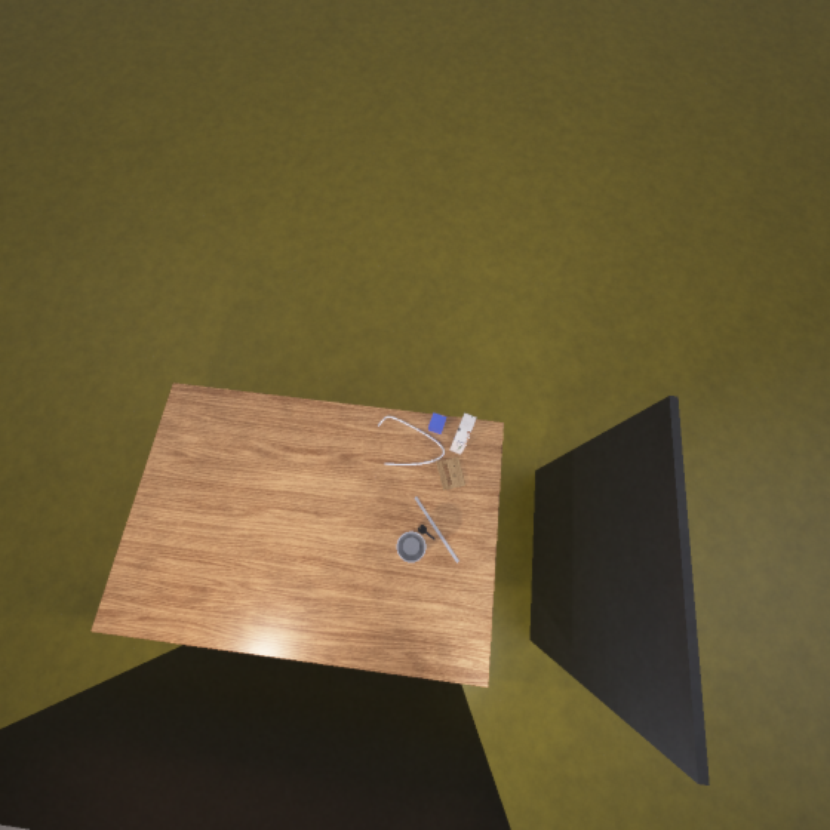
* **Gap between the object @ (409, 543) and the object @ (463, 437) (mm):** 259
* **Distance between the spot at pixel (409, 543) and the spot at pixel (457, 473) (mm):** 238
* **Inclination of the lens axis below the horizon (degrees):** 73
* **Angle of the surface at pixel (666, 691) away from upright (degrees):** 0
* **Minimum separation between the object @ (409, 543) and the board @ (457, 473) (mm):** 149
